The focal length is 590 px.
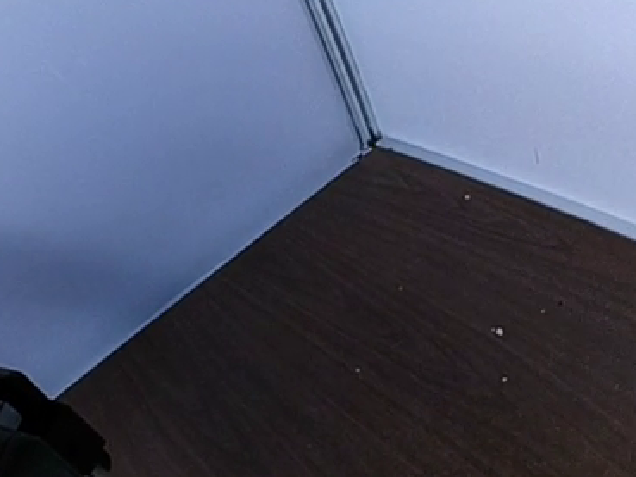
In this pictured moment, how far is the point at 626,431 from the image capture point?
16.28 inches

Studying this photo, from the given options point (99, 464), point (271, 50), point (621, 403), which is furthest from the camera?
point (271, 50)

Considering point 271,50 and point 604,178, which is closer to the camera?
point 604,178

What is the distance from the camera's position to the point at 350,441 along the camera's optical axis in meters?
0.501

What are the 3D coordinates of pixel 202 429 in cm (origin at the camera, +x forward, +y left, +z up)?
(56.2, 11.5, -19.4)

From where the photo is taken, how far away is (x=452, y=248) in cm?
64.3

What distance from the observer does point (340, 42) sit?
81.3 centimetres

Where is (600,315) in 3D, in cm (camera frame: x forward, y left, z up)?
(50.6, -26.8, -7.1)

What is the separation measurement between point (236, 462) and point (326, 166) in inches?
19.99

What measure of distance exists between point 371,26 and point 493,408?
1.687 ft

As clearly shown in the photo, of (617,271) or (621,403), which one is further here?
(617,271)

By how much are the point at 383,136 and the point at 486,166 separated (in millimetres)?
206

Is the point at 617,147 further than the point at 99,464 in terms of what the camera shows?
Yes

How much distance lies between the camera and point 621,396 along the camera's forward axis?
17.24 inches

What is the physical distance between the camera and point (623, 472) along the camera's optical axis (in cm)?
39.0

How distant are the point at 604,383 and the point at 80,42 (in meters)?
0.648

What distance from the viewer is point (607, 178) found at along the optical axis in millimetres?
584

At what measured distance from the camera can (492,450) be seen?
448 mm

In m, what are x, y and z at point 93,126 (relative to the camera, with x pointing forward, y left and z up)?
(0.657, 0.267, 0.136)

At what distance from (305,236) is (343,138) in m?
0.228

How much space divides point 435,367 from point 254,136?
1.397ft

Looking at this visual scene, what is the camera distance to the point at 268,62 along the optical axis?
780 mm

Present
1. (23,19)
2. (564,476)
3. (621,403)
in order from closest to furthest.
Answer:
(564,476)
(621,403)
(23,19)
